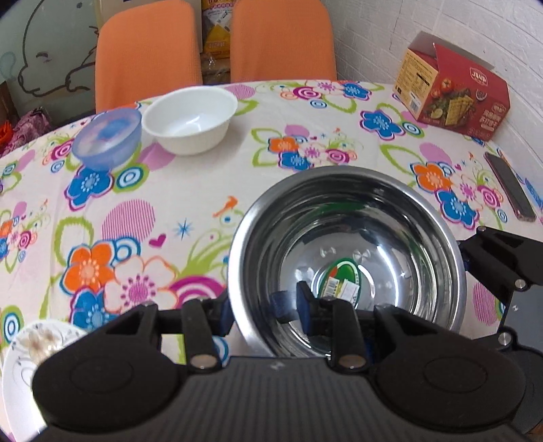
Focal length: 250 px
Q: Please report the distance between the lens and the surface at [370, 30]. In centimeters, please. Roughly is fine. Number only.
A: 67
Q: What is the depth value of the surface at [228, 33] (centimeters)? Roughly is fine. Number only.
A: 85
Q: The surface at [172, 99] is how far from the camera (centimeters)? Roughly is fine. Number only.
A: 28
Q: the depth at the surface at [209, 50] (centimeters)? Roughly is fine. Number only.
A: 88
